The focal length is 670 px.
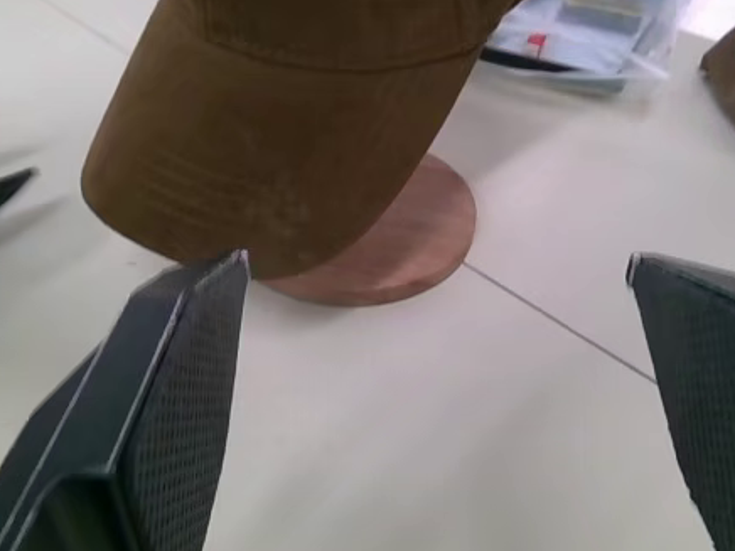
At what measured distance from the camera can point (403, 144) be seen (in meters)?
0.27

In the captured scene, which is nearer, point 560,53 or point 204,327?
point 204,327

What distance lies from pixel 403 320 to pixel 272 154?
12.0cm

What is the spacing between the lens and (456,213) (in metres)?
0.39

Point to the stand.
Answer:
(386, 245)

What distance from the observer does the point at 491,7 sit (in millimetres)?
239

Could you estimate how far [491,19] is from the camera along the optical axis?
9.63 inches

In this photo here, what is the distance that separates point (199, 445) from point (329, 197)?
192 millimetres

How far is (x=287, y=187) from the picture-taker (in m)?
0.25

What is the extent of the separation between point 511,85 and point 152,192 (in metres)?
0.36

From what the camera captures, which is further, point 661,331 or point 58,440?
point 661,331

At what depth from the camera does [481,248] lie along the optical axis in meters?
0.38

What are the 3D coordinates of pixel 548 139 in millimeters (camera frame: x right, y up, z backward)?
(128, 97, -471)

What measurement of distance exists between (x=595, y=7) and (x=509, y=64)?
136mm

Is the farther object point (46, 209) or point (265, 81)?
point (46, 209)

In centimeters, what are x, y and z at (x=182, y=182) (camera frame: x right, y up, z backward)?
(-7.1, 3.6, -25.2)

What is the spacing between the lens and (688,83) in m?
0.55

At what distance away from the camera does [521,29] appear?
1.663ft
